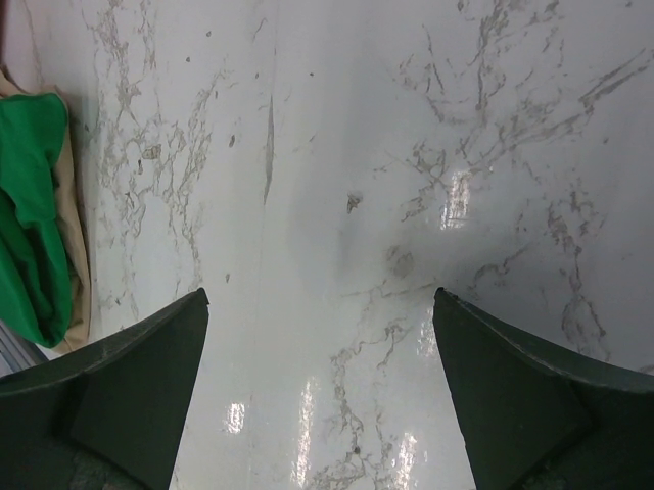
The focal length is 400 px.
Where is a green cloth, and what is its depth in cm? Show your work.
Position in the image: (35, 276)
Opposite edges: (36, 96), (36, 342)
Apparent size = 342 - 96 = 246 px
Physical size ≈ 20.7 cm
Depth = focal length * physical size / apparent size = 400 * 20.7 / 246 = 33.7 cm
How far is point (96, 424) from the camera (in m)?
0.08
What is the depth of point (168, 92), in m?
0.24
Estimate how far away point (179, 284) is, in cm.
27.3
